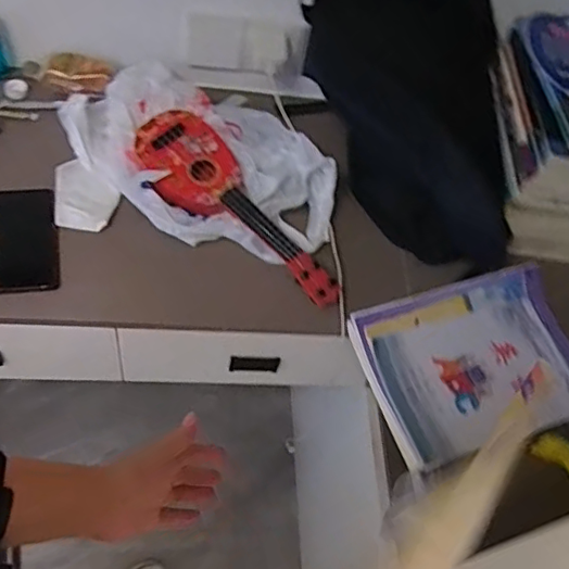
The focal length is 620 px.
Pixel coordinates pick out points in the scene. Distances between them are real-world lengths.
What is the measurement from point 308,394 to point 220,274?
2.414 ft

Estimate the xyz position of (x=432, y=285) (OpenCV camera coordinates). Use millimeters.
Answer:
(212, 3, 890)

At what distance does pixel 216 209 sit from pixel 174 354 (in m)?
0.208

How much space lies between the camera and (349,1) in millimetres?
782

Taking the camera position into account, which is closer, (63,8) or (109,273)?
(109,273)

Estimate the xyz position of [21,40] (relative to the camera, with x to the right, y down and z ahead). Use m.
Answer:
(-0.386, -0.352, 0.946)

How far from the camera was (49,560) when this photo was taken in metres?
1.307

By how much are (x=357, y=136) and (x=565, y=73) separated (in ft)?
1.001

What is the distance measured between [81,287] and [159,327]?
118mm

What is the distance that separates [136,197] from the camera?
852 mm

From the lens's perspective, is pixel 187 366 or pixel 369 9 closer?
pixel 369 9

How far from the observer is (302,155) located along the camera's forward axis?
89.8 centimetres

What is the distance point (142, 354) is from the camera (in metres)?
0.841

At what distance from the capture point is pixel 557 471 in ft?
2.514

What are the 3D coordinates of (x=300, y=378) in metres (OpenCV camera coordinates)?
(0.024, 0.146, 0.934)

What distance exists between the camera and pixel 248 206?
86.8cm

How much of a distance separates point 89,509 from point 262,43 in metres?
0.733

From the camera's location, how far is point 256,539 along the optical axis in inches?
56.10

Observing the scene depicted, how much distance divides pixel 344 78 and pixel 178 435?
0.533 meters

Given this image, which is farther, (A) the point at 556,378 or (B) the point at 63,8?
(B) the point at 63,8

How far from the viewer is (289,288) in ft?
2.768
